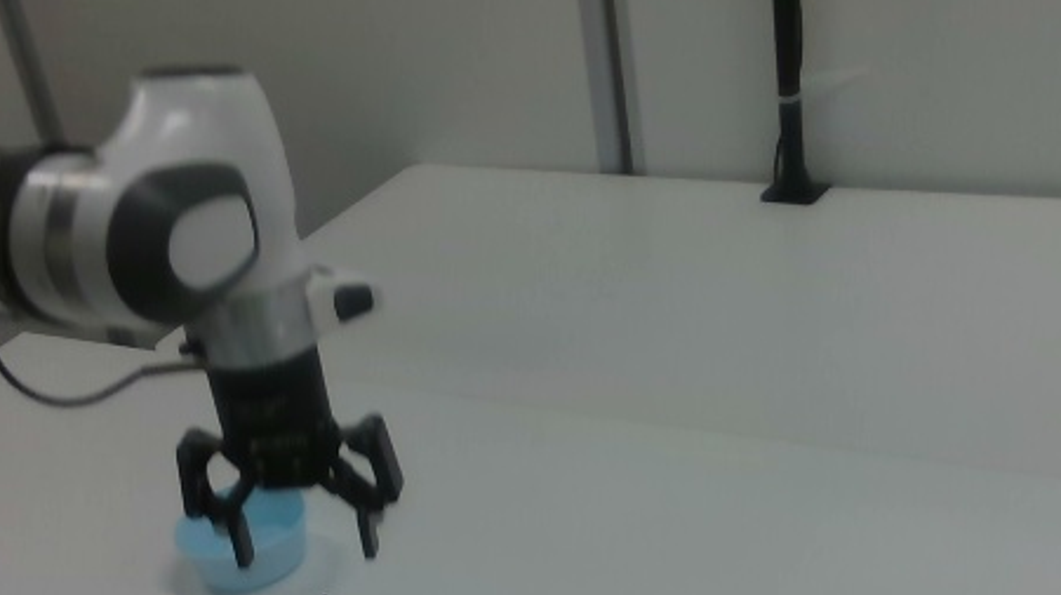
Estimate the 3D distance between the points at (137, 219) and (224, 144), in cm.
8.7
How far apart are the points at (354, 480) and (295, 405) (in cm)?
8.8
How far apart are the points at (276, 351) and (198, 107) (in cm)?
16.1
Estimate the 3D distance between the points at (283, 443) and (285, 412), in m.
0.042
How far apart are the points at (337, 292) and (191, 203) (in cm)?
15.4
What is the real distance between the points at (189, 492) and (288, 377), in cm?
13.0
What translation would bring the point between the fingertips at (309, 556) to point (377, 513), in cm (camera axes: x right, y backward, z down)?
5.2, 1.7, -3.1
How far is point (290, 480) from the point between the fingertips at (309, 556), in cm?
7.0
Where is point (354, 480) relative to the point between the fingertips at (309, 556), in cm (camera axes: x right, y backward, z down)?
3.7, 2.4, -5.5
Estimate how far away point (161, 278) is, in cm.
80.1
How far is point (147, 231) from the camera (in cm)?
79.2
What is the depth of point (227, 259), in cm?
83.6
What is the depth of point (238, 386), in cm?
93.3
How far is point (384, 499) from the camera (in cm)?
99.8
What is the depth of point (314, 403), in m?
0.960
